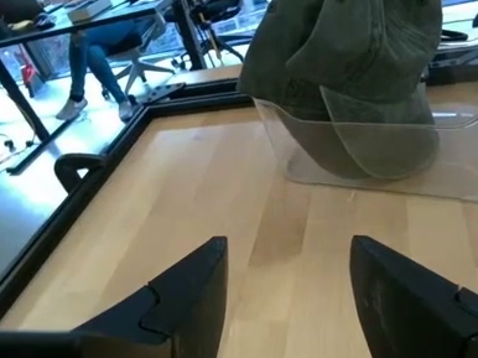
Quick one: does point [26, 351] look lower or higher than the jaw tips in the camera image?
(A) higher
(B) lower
(B)
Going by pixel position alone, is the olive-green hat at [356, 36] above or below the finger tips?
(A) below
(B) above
(B)
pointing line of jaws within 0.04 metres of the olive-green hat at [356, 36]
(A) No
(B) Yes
(A)
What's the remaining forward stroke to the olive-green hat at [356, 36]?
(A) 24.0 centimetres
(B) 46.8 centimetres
(A)
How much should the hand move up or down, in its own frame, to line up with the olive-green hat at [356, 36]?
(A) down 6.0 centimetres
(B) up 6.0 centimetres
(B)
